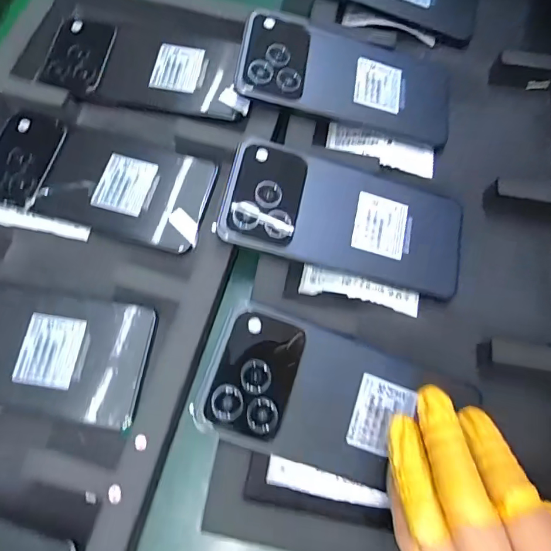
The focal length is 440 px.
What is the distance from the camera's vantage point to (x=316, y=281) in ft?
0.97

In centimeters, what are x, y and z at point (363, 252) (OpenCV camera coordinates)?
(5.7, -1.5, 28.6)

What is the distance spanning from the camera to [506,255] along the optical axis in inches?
11.84

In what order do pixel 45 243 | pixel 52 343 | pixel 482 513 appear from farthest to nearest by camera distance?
pixel 45 243 → pixel 52 343 → pixel 482 513

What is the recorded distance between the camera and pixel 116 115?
338 mm

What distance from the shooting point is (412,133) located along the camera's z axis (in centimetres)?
32.4

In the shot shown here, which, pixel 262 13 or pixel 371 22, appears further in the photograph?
pixel 371 22

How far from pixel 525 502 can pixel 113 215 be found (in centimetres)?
28.5

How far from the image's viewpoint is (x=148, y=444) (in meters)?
0.25

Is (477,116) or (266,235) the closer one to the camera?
(266,235)

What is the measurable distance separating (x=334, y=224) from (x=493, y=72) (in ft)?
0.66

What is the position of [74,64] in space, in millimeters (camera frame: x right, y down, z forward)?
(-157, -165, 340)

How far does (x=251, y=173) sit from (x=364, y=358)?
137 millimetres

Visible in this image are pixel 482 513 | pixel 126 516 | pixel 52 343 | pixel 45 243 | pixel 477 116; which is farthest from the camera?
pixel 477 116

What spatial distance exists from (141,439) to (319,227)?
166 millimetres

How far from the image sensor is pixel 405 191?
306 millimetres

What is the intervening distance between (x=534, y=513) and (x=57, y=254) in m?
0.31

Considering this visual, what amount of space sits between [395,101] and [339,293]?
153 millimetres

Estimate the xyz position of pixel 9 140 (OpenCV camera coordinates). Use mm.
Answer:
(-193, -98, 317)

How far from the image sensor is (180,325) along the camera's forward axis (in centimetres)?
27.0

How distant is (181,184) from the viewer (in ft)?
1.03

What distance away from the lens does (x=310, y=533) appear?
23.3 cm

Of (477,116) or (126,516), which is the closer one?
(126,516)
